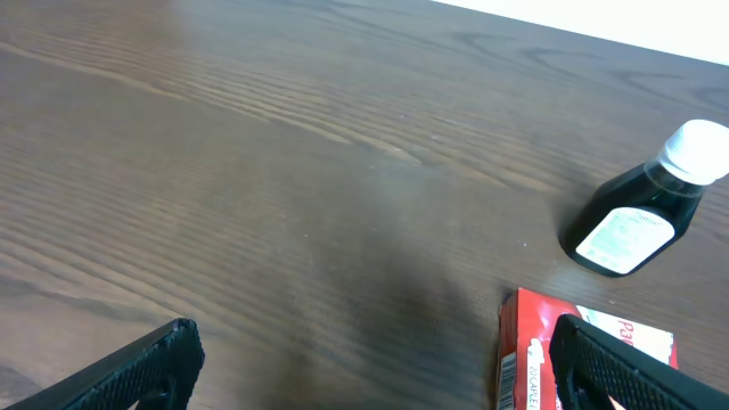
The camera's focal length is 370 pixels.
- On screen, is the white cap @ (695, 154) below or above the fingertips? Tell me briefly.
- In the photo, the white cap @ (695, 154) is above the fingertips.
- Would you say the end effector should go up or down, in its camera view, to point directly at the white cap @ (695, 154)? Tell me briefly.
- I'd say up.
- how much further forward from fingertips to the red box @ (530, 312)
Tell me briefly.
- 0.087m from the fingertips.
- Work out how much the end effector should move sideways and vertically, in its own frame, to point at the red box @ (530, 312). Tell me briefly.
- The gripper should go 0.092m right and 0.072m down.
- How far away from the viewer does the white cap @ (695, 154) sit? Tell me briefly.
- 0.188m, roughly.
